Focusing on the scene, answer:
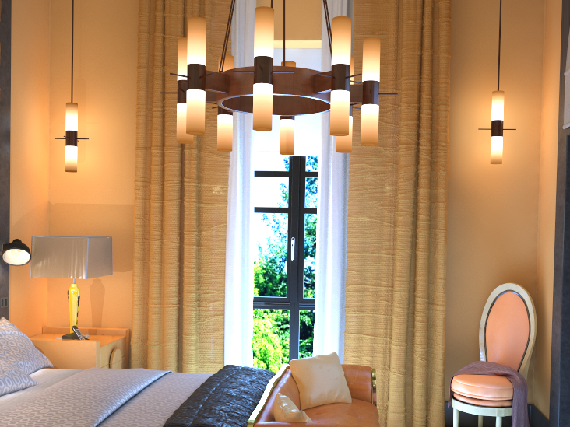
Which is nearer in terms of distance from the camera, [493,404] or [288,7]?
[493,404]

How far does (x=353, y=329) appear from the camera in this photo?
5251 mm

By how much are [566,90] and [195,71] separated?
100 inches

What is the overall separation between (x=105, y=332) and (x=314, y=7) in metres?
3.06

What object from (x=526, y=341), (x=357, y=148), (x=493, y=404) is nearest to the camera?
(x=493, y=404)

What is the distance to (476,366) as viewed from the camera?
4.90 m

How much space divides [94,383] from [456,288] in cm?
282

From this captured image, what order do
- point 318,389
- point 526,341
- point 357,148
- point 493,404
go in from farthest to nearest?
point 357,148 → point 526,341 → point 493,404 → point 318,389

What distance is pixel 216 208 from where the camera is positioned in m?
5.38

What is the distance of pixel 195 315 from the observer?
17.5 feet

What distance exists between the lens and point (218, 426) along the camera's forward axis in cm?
315

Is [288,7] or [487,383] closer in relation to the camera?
[487,383]

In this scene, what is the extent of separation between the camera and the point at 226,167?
212 inches

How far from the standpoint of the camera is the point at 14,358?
4.35 metres

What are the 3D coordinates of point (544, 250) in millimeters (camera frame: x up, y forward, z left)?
(-270, 5052, -1928)

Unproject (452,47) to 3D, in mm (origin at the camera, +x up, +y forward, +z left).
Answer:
(1283, 5363, -1295)

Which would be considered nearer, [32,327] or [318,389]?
[318,389]

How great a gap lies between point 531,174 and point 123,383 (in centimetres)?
336

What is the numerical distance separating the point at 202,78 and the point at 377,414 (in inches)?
92.2

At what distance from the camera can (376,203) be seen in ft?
17.2

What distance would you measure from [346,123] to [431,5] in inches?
96.4

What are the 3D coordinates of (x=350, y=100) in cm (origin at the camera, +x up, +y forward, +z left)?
(57, 353, -34)

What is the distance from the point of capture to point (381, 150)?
5.26m
